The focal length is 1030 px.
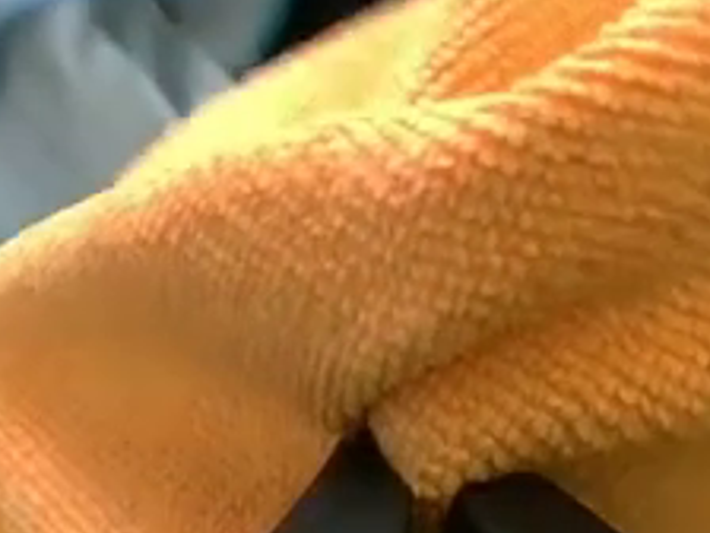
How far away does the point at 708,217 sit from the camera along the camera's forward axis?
0.282 ft

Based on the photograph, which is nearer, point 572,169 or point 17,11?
point 572,169

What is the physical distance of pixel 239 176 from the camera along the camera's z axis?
0.313 ft

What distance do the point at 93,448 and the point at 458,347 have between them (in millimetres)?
50

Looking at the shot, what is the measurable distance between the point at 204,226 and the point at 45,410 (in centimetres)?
3.8

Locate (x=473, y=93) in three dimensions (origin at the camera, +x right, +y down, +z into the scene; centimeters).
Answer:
(1.1, -1.6, 9.5)

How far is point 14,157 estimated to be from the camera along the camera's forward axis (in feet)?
1.201

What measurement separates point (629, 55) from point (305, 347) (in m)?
0.037

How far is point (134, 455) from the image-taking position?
0.375 feet

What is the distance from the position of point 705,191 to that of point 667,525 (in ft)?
0.103

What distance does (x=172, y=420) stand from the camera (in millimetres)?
110

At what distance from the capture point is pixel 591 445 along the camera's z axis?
0.087 m

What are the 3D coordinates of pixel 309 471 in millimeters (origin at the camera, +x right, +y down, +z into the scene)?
(-5, 20, 100)

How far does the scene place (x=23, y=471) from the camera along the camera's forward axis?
122mm

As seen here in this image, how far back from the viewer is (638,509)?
92 millimetres

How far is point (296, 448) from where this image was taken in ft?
0.330

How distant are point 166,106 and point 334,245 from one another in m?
0.274

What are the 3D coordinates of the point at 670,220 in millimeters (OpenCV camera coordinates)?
(26, -4, 85)

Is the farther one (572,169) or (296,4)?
(296,4)
